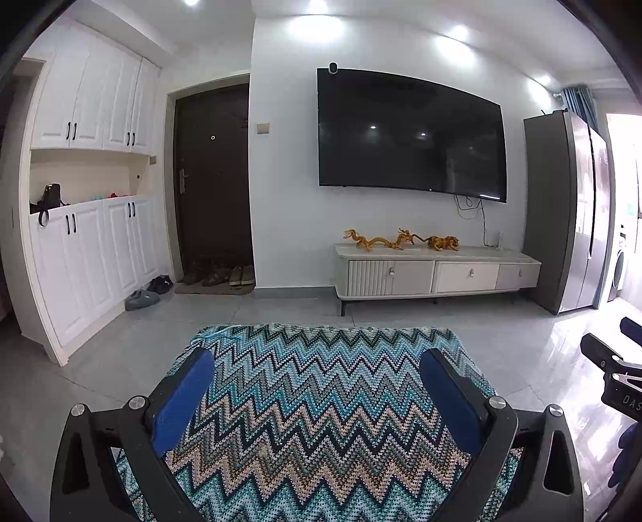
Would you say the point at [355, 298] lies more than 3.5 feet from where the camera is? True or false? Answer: True
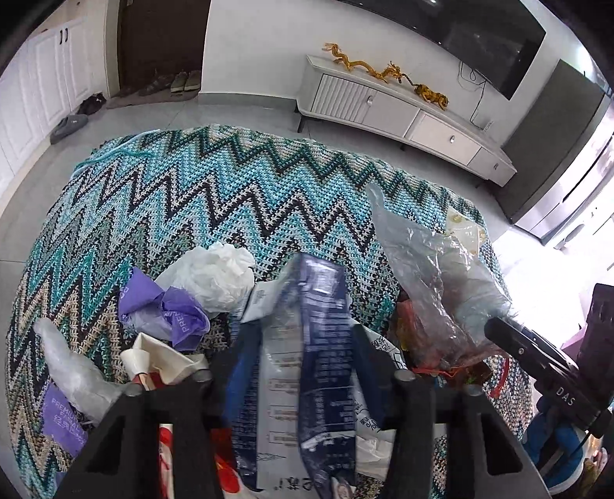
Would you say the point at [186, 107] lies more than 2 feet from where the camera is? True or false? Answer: True
